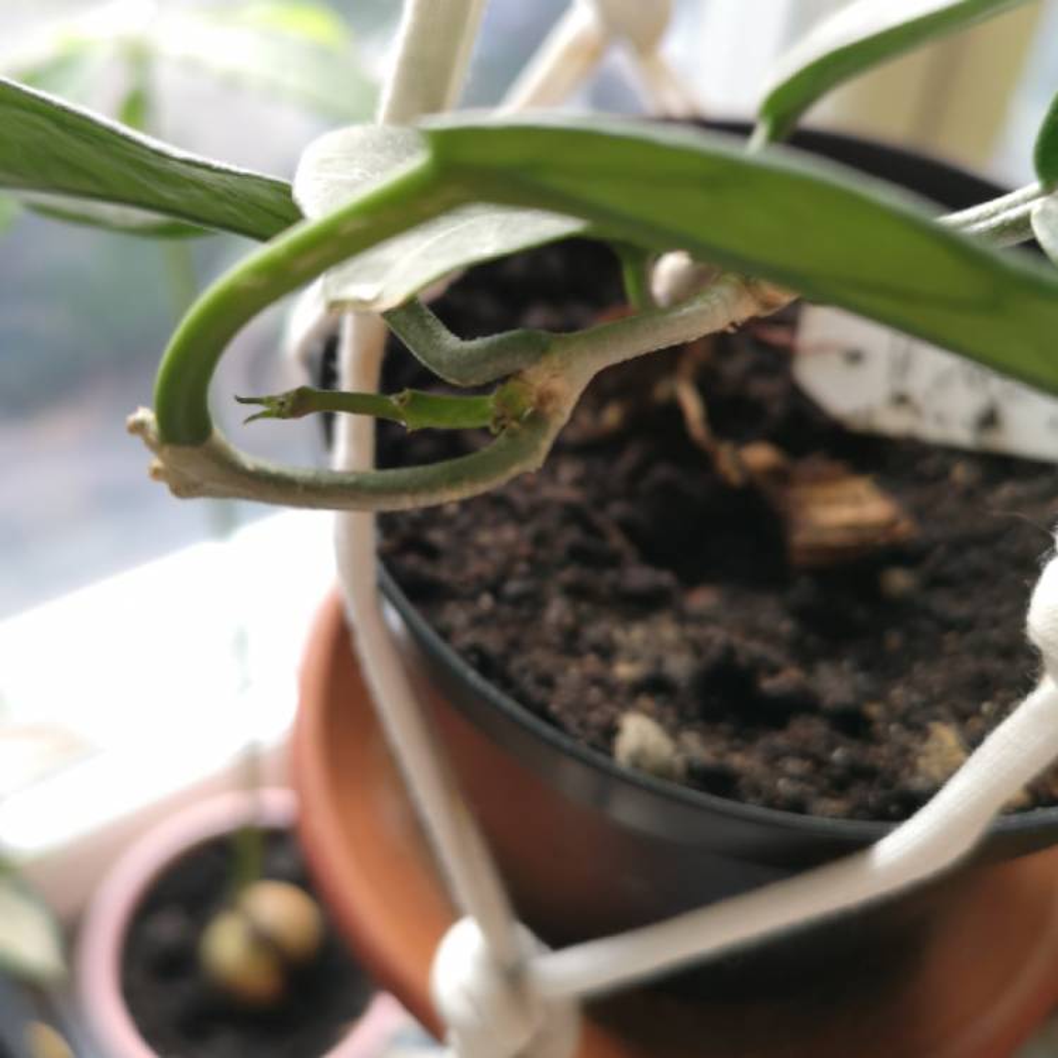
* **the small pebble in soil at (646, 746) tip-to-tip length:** 1.2cm
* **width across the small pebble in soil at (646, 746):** 0.8cm
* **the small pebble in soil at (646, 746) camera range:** 28.4cm
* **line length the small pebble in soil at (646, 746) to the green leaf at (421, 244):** 11.7cm
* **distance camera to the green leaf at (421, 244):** 19.0cm
